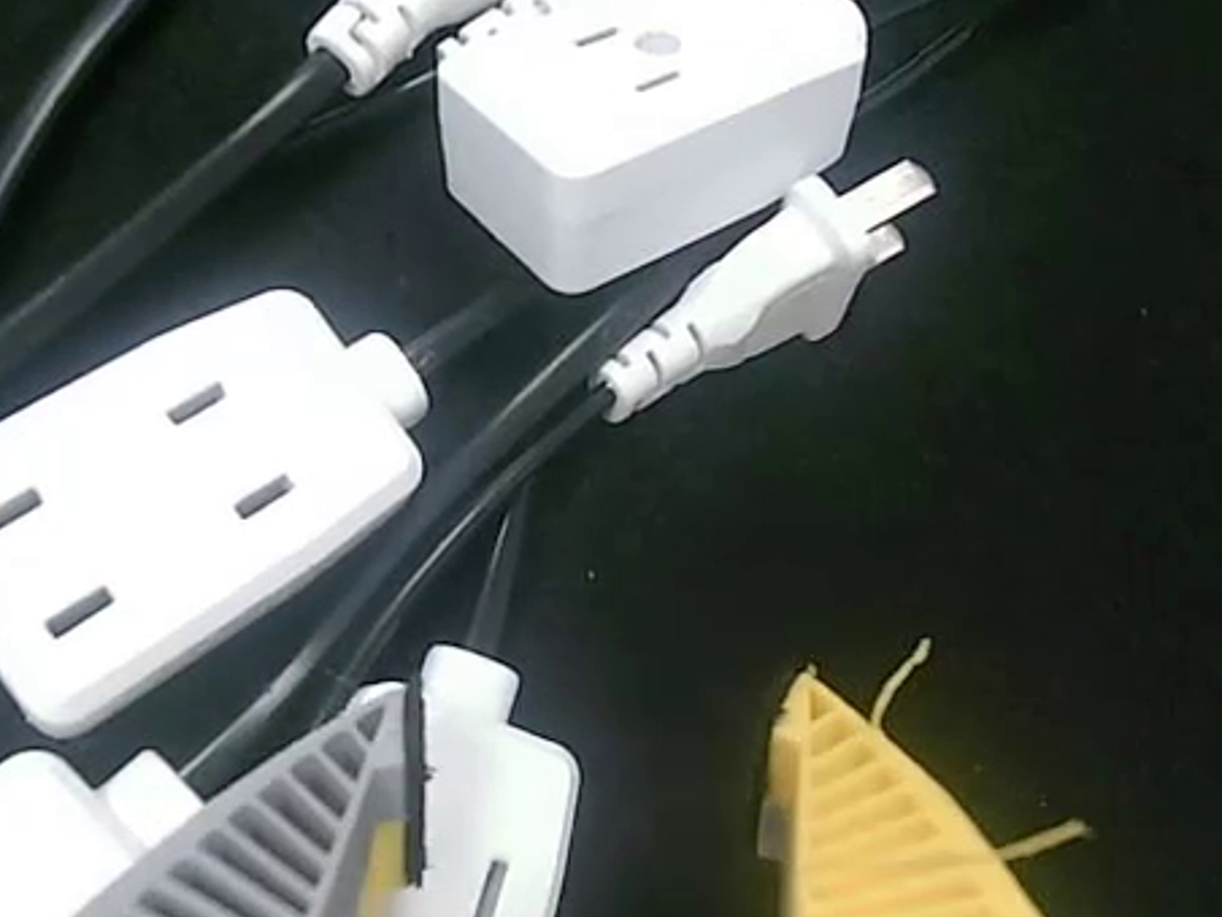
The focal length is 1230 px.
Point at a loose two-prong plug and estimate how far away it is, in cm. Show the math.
Location: (779, 296)
Edges: (669, 393), (912, 166)
Apparent span = √((912 - 669)² + (393 - 166)²) = 333 px
True span ≈ 4.3 cm
Distance = focal length × true span / apparent span = 1230 × 4.3 / 333 = 15.9 cm
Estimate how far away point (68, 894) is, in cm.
12.2
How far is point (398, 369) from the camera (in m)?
0.146
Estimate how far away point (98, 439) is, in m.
0.128
